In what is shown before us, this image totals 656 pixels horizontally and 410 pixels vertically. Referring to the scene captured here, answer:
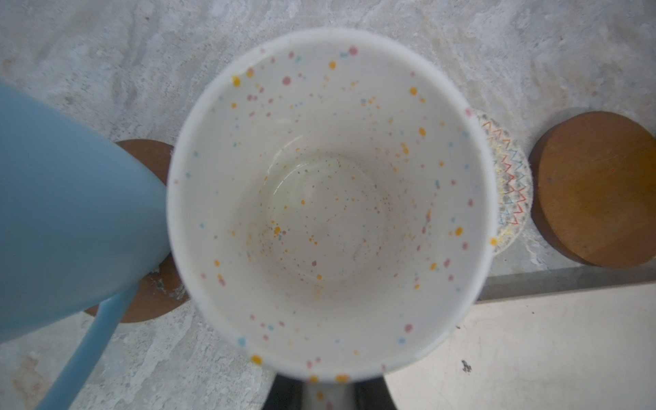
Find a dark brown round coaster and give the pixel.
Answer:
(147, 159)

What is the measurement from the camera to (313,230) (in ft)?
0.489

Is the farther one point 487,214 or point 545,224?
point 545,224

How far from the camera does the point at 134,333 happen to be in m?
0.147

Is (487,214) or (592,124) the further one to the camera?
(592,124)

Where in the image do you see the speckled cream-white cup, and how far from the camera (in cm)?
[326,198], 15.1 cm

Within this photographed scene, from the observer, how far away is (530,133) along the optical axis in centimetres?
18.6

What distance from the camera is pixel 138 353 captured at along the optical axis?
5.73 inches

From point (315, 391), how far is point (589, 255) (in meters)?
0.213

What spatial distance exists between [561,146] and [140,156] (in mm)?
295

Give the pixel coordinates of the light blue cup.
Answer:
(70, 212)

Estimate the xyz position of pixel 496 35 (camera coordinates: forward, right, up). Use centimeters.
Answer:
(19.4, 13.7, 13.0)

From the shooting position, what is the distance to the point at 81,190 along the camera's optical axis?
72mm

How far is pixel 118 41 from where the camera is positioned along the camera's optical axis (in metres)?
0.169

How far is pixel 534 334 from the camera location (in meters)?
0.164

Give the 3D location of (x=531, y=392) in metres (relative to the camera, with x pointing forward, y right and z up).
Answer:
(0.159, 0.140, -0.121)

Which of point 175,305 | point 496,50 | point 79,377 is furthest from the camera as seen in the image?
point 496,50

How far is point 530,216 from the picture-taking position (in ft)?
0.583

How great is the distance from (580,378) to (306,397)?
0.219 m

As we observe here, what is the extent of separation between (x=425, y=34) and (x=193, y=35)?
0.181m
